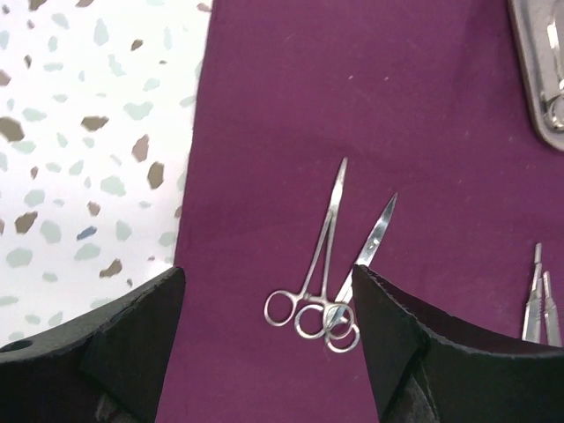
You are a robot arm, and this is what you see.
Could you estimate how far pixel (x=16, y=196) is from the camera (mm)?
259 millimetres.

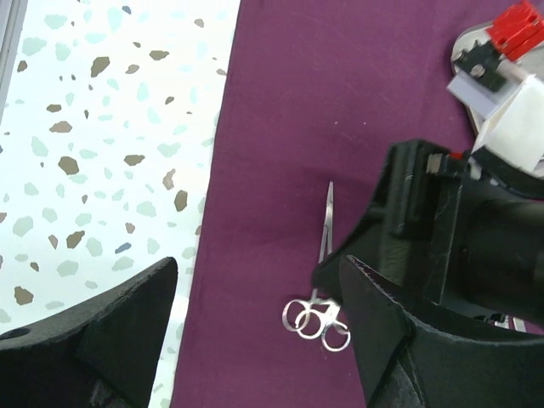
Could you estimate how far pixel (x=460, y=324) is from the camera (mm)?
75 millimetres.

